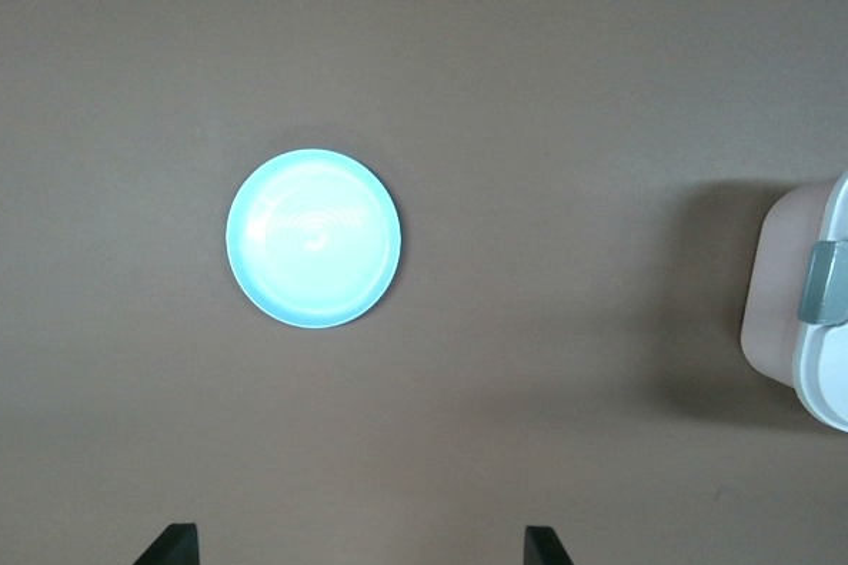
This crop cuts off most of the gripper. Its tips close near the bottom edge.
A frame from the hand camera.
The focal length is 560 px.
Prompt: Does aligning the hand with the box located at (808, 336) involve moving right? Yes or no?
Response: Yes

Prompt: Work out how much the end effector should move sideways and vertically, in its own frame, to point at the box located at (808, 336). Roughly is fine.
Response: Right by 34 centimeters / up by 5 centimeters

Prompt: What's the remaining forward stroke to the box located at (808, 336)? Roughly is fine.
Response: 28 centimeters

